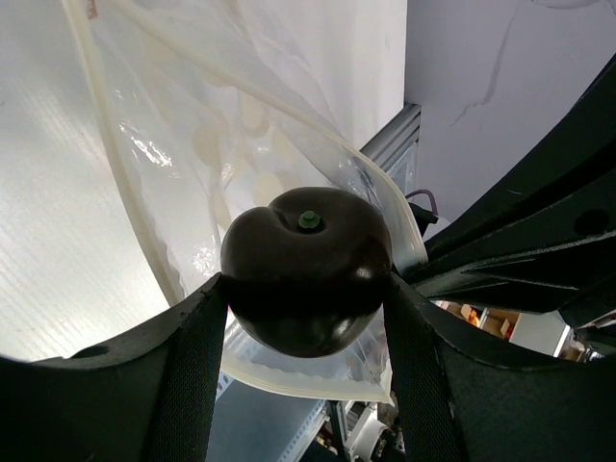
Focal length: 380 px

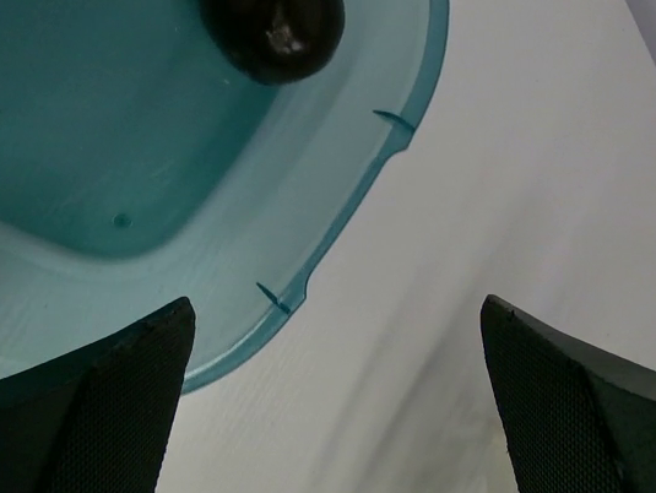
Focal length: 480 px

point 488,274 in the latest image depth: 41 cm.
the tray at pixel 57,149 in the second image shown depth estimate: 23 cm.
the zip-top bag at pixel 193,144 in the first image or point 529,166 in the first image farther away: The zip-top bag at pixel 193,144 in the first image.
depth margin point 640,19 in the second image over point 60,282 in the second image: 15 cm.
